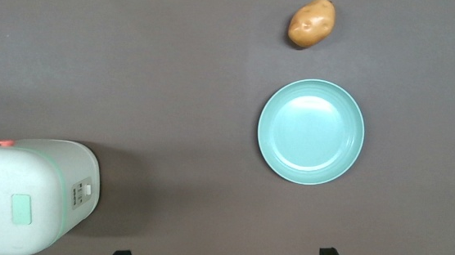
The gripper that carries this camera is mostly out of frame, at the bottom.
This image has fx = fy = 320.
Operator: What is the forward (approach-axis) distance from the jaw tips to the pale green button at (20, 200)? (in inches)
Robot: Looks like 11.0 in.
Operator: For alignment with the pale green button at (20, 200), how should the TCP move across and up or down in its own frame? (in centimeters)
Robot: You'd move 31.6 cm left and 7.3 cm down.
